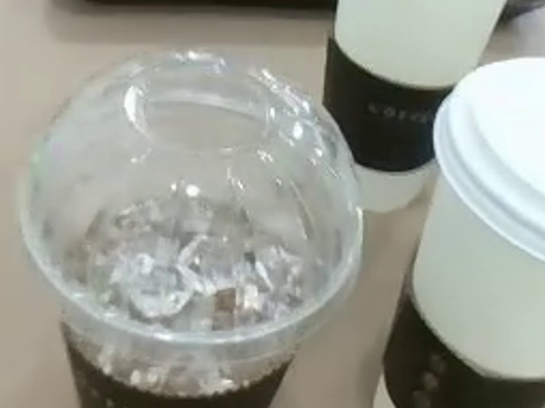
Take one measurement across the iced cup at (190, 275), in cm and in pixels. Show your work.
Real size ~ 7.9 cm
Opposite edges: (62, 318), (360, 220)
Apparent size = sqrt((360 - 62)**2 + (318 - 220)**2) = 314 px
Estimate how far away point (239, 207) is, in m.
0.18
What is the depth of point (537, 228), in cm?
20.0
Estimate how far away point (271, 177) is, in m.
0.19
